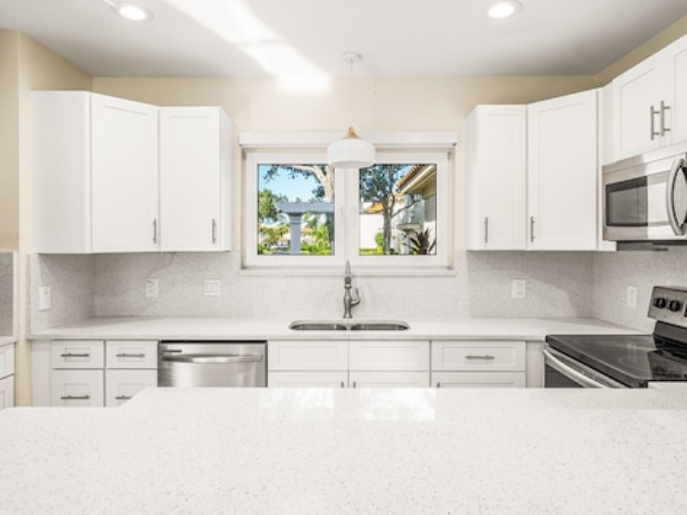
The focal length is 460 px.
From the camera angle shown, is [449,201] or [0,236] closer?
[0,236]

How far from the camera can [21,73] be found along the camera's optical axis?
2348 millimetres

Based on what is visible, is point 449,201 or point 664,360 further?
point 449,201

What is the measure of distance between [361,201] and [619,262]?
1.62 meters

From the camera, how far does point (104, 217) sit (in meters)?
2.50

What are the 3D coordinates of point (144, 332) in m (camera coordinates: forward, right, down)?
(2.46, -1.07, 0.40)

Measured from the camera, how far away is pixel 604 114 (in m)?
2.38

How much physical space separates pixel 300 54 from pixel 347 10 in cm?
57

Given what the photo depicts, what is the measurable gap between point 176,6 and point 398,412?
210 cm

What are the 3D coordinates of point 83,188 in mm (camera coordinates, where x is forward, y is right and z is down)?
(2426, -1394, -372)

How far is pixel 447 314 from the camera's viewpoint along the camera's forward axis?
302 cm

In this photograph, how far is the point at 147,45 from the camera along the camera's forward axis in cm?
249

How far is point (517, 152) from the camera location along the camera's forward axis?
8.85 ft

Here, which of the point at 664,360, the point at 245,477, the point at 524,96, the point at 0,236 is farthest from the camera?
the point at 524,96

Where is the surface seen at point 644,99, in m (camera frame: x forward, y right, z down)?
(2.04, 1.35, -0.71)

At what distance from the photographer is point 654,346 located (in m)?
2.14

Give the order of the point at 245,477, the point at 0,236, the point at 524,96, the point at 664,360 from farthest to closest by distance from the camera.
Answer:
the point at 524,96 > the point at 0,236 > the point at 664,360 > the point at 245,477

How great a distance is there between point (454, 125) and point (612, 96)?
944 millimetres

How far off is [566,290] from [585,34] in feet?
5.05

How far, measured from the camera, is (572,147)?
250 cm

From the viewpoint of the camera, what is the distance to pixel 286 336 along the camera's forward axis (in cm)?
243

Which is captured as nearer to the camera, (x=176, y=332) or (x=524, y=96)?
(x=176, y=332)

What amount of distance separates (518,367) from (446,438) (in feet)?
6.38
